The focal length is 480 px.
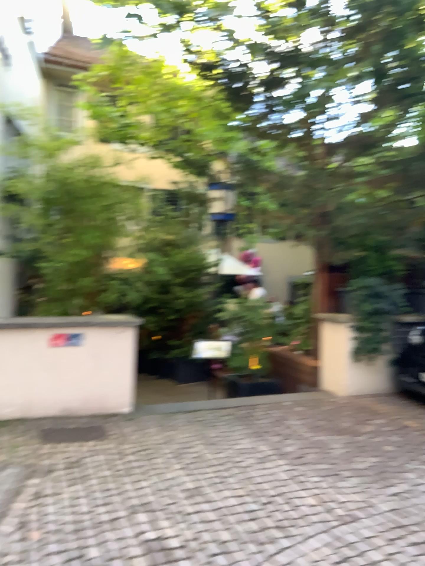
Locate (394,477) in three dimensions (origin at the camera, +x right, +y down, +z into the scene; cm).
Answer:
(134, 147, 350)

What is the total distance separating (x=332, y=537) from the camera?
8.73 feet

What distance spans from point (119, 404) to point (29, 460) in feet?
4.24

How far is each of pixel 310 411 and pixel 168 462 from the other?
1.94 meters

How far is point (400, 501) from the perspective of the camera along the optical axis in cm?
313

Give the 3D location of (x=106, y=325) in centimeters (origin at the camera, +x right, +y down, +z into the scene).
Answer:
(-101, 46, 457)

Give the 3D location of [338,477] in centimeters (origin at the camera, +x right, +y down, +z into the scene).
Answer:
(92, 145, 344)

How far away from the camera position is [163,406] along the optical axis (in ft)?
15.6

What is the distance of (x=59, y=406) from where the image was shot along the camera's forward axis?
441 centimetres

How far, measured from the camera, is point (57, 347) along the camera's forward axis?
4367 mm

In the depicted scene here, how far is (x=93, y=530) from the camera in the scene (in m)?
2.54

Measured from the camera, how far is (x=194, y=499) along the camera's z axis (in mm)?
2963

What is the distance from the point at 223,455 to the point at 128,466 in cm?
75

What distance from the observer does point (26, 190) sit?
4.70 meters

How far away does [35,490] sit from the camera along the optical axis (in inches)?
115
